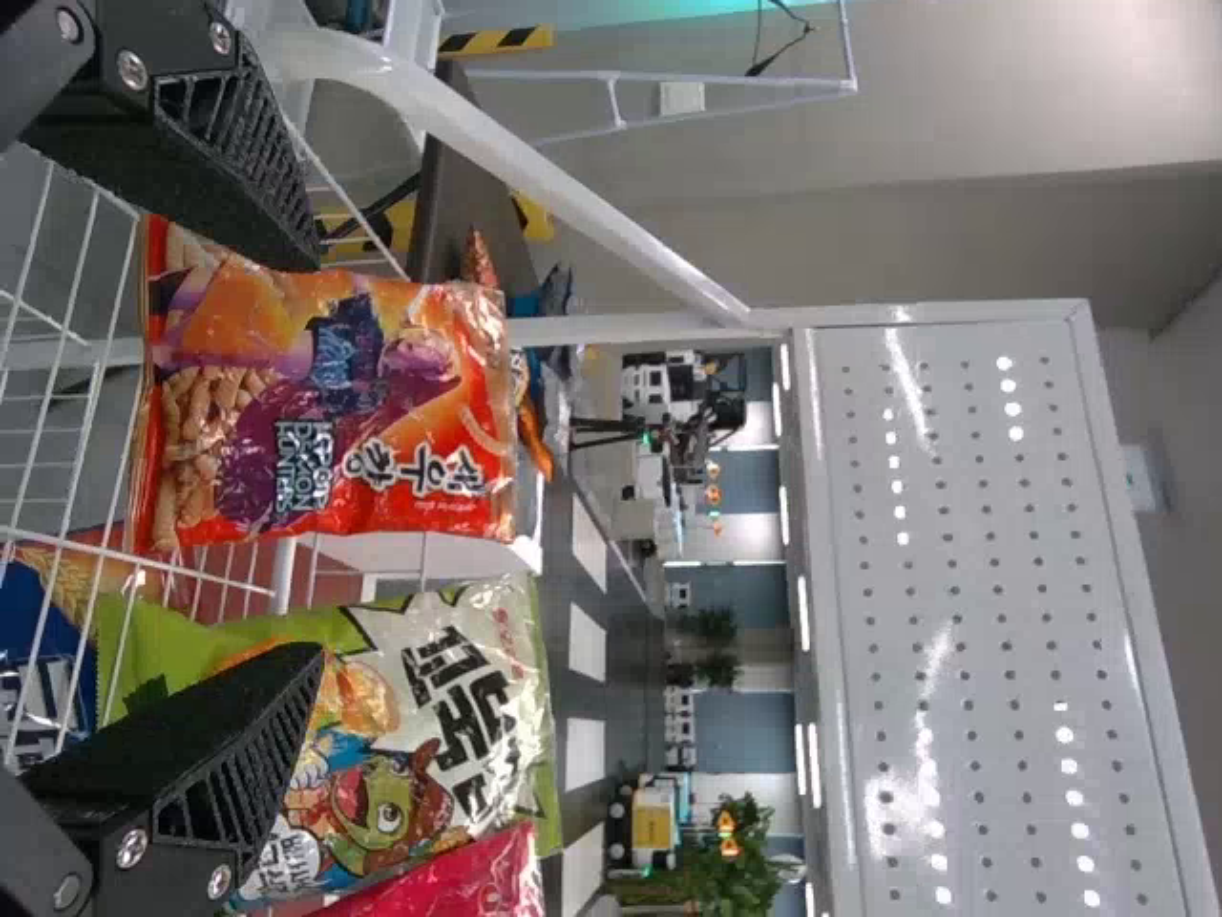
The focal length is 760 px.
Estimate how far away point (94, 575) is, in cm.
35.9
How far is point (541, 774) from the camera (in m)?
0.458
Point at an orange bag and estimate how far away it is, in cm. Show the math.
Location: (337, 402)
Edge pixels: (144, 384), (510, 395)
Apparent span = √((510 - 144)² + (395 - 384)²) = 366 px
Physical span ≈ 21.0 cm
Depth = focal length · physical span / apparent span = 760 · 21.0 / 366 = 43.6 cm
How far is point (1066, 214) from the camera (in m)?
1.968
